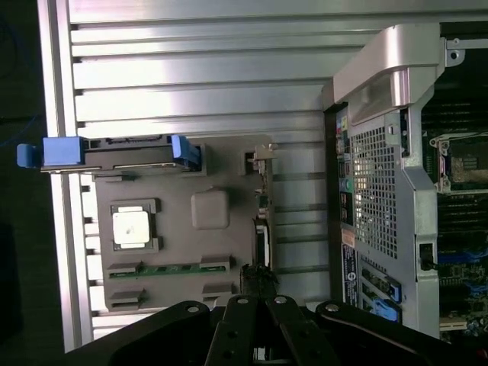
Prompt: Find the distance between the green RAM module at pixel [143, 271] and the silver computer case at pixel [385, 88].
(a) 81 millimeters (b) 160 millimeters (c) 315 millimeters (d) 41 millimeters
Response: (c) 315 millimeters

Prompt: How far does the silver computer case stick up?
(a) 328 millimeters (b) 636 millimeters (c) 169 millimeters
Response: (c) 169 millimeters

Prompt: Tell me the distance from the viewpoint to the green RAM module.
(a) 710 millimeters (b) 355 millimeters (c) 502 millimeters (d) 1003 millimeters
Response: (b) 355 millimeters

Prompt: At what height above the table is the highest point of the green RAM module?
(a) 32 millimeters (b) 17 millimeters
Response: (a) 32 millimeters

